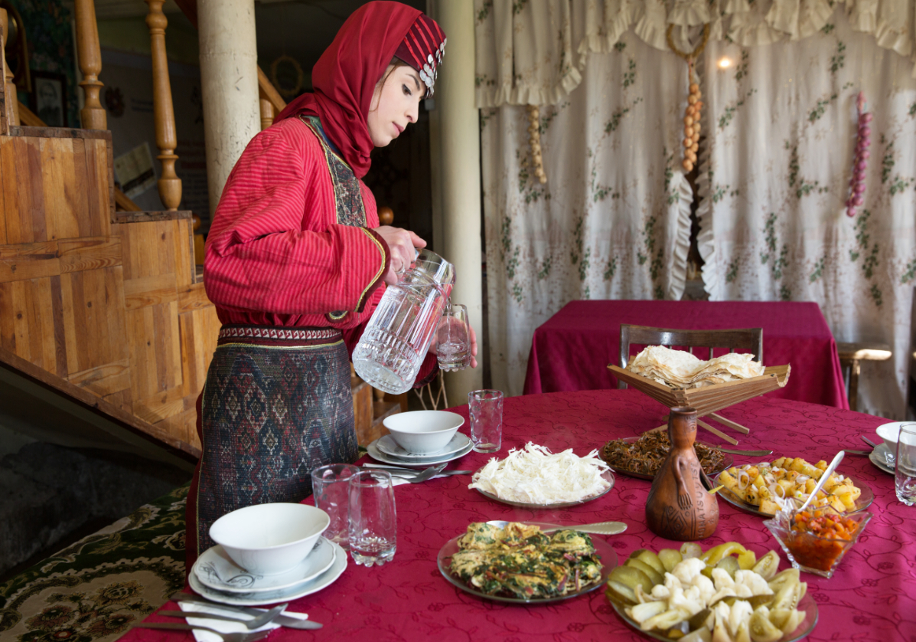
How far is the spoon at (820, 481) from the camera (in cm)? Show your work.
Edges: (843, 451), (800, 511)
Real span parallel to the image plane: about 11.9 cm
Span in pixels = sqrt((843 - 800)^2 + (511 - 451)^2) = 74 px
Focal length: about 700 px
Distance from the camera = focal length * real span / span in pixels = 700 * 11.9 / 74 = 112.6 cm
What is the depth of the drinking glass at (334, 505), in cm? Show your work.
Edges: (345, 463), (334, 542)
Real span parallel to the image plane: about 11.9 cm
Span in pixels = sqrt((345 - 334)^2 + (542 - 463)^2) = 80 px
Distance from the camera = focal length * real span / span in pixels = 700 * 11.9 / 80 = 104.1 cm
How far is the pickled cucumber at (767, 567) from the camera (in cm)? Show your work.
Edges: (775, 551), (755, 572)
Real span parallel to the image plane: about 3.7 cm
Span in pixels = sqrt((775 - 755)^2 + (572 - 551)^2) = 29 px
Distance from the camera = focal length * real span / span in pixels = 700 * 3.7 / 29 = 89.3 cm
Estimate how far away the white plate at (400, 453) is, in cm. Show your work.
Edges: (376, 445), (470, 441)
Real span parallel to the image plane: about 19.0 cm
Span in pixels = sqrt((470 - 376)^2 + (445 - 441)^2) = 94 px
Distance from the camera = focal length * real span / span in pixels = 700 * 19.0 / 94 = 141.5 cm
